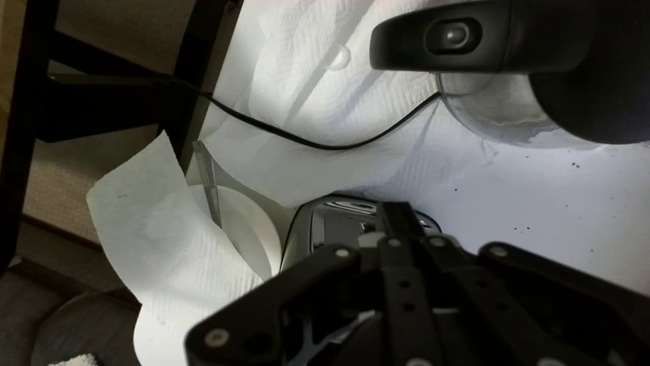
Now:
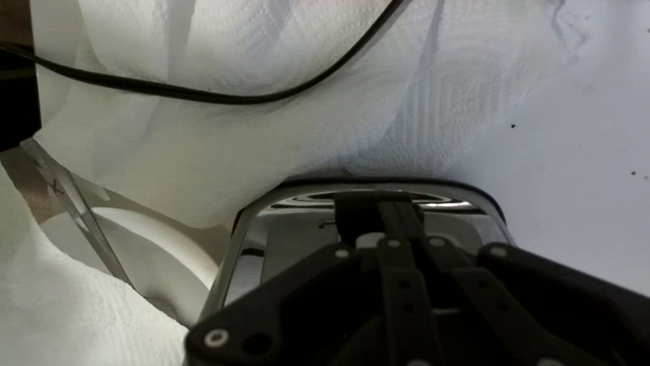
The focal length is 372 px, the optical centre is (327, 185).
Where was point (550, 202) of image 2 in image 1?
[470, 235]
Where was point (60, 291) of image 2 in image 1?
[180, 230]
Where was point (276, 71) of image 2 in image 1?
[340, 136]
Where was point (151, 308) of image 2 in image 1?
[232, 252]
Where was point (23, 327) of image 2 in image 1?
[146, 249]
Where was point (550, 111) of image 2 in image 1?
[475, 186]
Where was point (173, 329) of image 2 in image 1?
[241, 268]
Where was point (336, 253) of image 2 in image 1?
on the gripper
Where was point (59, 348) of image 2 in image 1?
[163, 267]
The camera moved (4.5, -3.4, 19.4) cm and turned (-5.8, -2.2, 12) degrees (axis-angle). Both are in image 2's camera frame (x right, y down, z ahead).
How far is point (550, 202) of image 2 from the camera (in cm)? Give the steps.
Same point in image 1: (470, 235)
Lens distortion: small
Corrected for the turn = (470, 235) rotated by (5.8, 2.2, -12) degrees = (489, 165)
Parallax in x = 489 − 550 = -61 px
Pixels from centre = 489 − 327 = 162 px
Depth = (focal length × move right − pixels from centre × move ahead) ÷ parallax = (372 × 4.5 − 162 × 19.4) ÷ (-61) = (1674 − 3142.8) ÷ (-61) = -1468.8 ÷ (-61) = 24.1 cm
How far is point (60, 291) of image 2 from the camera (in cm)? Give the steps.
Same point in image 1: (180, 230)
Lens distortion: small
Corrected for the turn = (180, 230) rotated by (5.8, 2.2, -12) degrees = (206, 219)
Parallax in x = 206 − 60 = 146 px
Pixels from centre = 206 − 327 = -121 px
Depth = (focal length × move right − pixels from centre × move ahead) ÷ parallax = (372 × 4.5 − (-121) × 19.4) ÷ 146 = (1674 − (-2347.4)) ÷ 146 = 4021.4 ÷ 146 = 27.5 cm
